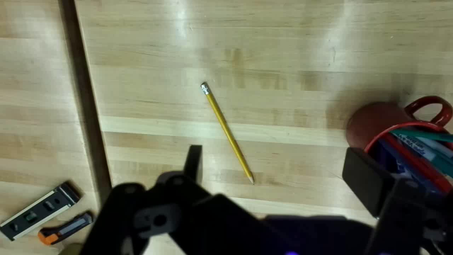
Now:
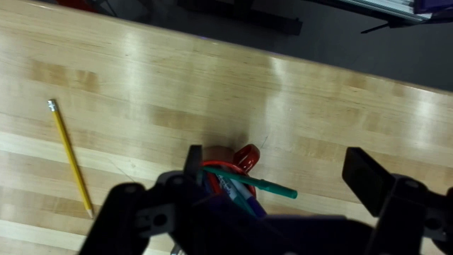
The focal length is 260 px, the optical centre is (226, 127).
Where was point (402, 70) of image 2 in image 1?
out of view
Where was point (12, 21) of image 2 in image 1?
[156, 14]
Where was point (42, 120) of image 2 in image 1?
[198, 103]
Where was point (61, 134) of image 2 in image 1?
[217, 114]
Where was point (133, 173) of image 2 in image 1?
[288, 140]
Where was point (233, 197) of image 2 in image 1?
[430, 157]
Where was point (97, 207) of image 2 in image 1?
[256, 174]
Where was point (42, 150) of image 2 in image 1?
[200, 130]
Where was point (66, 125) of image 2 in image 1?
[218, 105]
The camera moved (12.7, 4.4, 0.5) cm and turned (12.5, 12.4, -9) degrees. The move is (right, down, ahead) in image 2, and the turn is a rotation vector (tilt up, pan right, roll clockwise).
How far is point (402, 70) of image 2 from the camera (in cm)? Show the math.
Match in image 1: out of view, so can't triangulate
Estimated depth ≈ 124.9 cm
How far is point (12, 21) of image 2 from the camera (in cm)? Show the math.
Match in image 1: (156, 14)
Lens distortion: small
With the camera's turn undone = (156, 14) rotated by (-12.5, -12.4, 9) degrees = (114, 57)
Disparity in x = 114 - 12 = 102 px
Pixels from centre = 114 - 226 = -112 px
Depth = (focal length × move right - pixels from centre × move ahead) / disparity = (260 × 12.7 - (-112) × 0.5) / 102 = (3302 - (-56)) / 102 = 3358 / 102 = 32.9 cm
